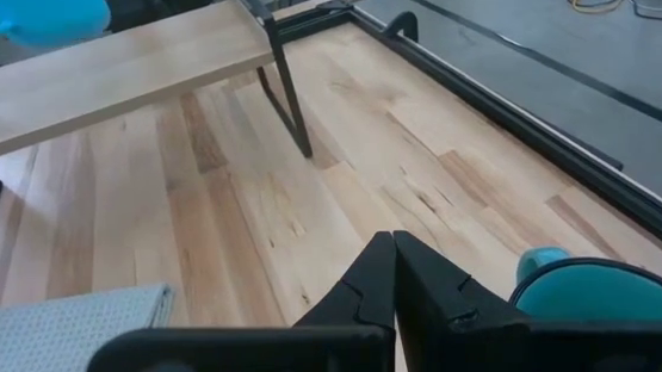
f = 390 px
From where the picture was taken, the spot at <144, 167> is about 53.6 cm away.
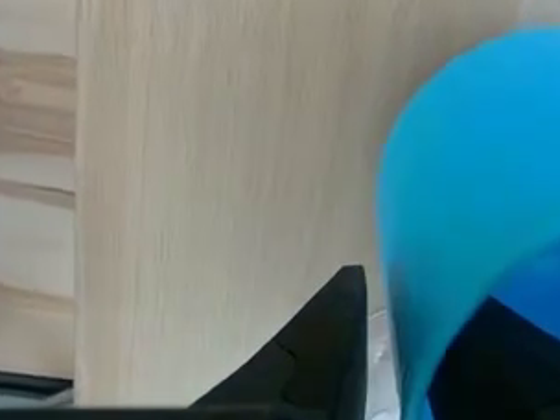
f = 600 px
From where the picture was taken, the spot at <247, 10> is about 14.6 cm away.
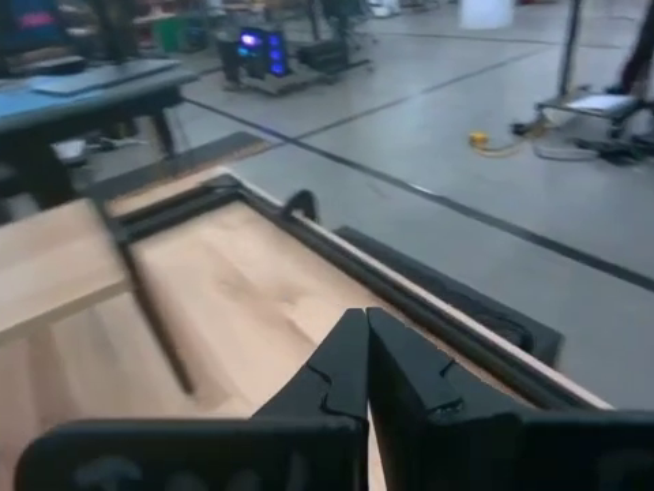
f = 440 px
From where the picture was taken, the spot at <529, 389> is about 37.5 cm away.
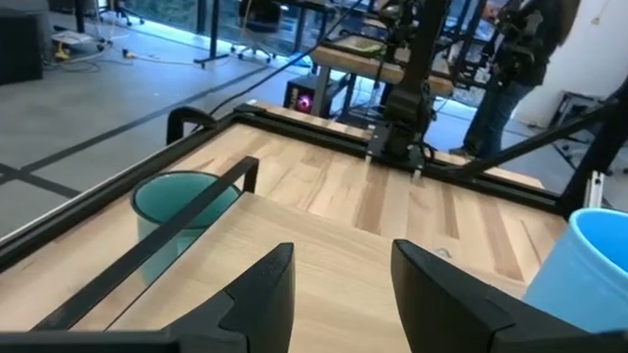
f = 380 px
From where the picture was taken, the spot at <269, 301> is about 6.9 cm away.
